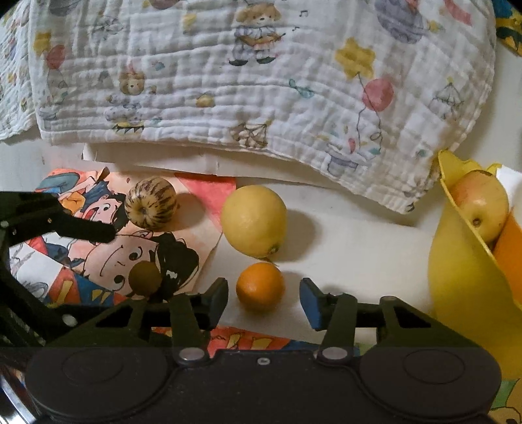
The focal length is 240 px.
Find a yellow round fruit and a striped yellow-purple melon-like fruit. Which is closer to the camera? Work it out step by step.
Yellow round fruit: pixel (253, 212), depth ≈ 18.1 cm
Striped yellow-purple melon-like fruit: pixel (151, 205), depth ≈ 20.4 cm
Depths: 18.1 < 20.4
Closer to the camera: yellow round fruit
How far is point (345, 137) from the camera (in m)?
0.171
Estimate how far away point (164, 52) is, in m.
0.156
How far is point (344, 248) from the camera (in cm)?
21.6
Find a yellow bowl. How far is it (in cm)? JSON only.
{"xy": [455, 284], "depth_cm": 11.8}
